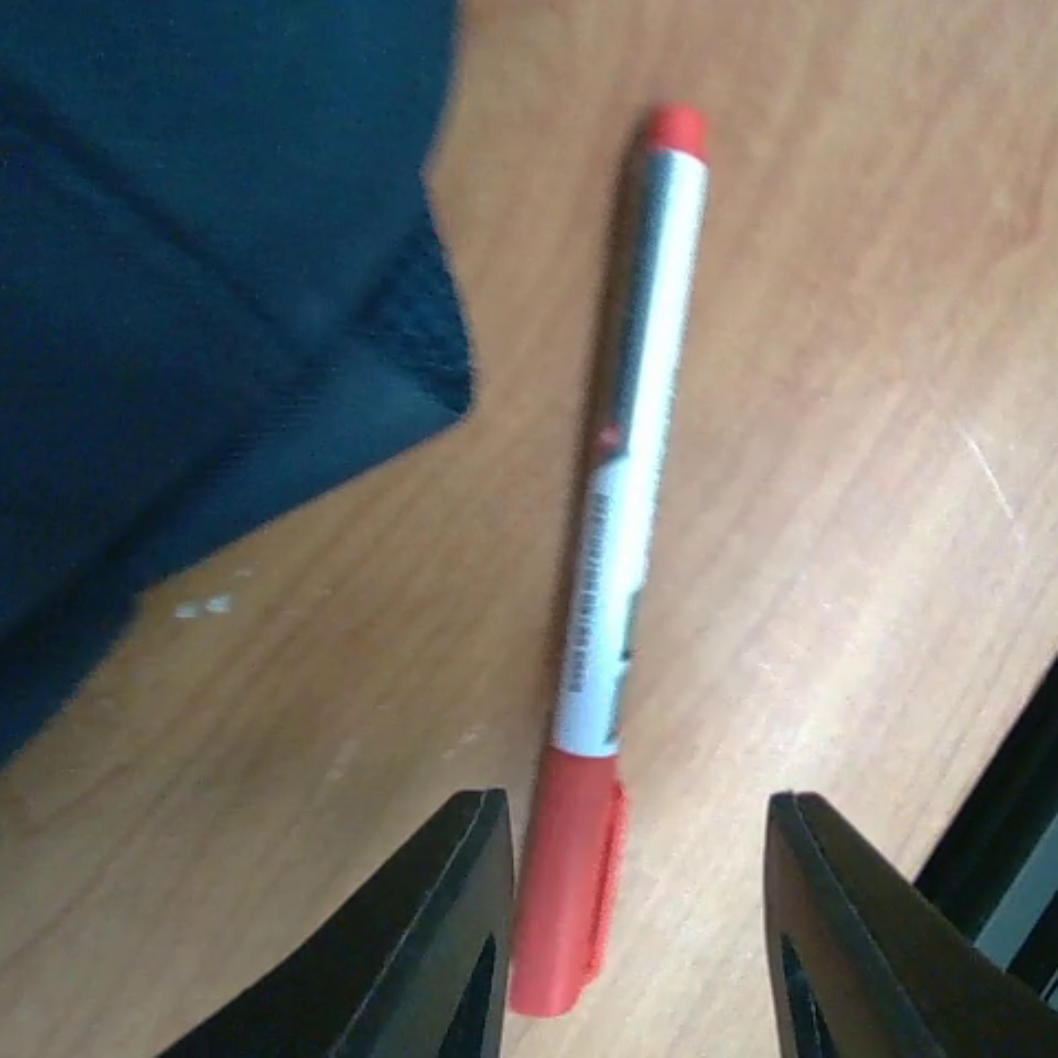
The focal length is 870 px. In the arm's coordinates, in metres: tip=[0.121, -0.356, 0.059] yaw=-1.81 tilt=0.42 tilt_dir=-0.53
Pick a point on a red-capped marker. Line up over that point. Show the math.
Red-capped marker: pixel (578, 816)
Spot straight below the gripper: (611, 752)
Error right in the image ≈ -0.005 m
Error up in the image ≈ -0.010 m
Image right, in the arm's axes = (cos(yaw), sin(yaw)) = (cos(-1.81), sin(-1.81)) = (-0.237, -0.972)
Image up, in the arm's axes = (-sin(yaw), cos(yaw)) = (0.972, -0.237)
Move = error right × image right + error up × image up = -0.005 × (-0.237, -0.972) + (-0.010) × (0.972, -0.237) = (-0.009, 0.007) m
New position = tip + move = (0.121, -0.356) + (-0.009, 0.007) = (0.112, -0.349) m
Distance to move = √((-0.009)² + 0.007²) = 0.011 m
Lined up already (within 0.02 m)? 0.011 < 0.02, so yes
